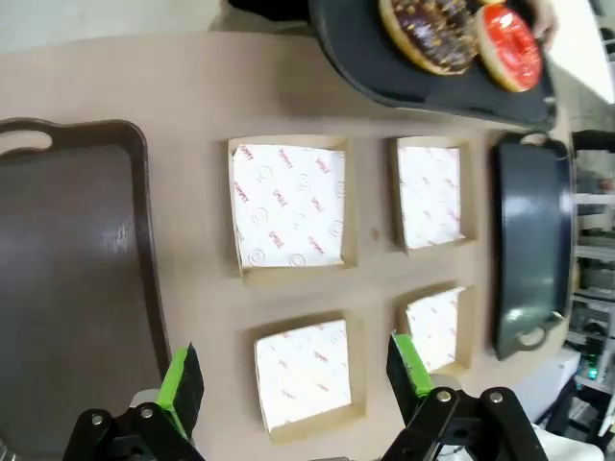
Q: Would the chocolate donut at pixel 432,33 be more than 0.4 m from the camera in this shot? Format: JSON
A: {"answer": false}
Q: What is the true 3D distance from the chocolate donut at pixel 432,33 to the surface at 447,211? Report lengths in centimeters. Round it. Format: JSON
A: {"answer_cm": 27}
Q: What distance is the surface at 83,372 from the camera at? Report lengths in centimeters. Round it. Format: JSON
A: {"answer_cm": 30}
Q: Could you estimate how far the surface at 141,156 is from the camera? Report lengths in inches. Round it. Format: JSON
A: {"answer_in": 12}
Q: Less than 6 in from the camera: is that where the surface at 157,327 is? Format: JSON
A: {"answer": false}
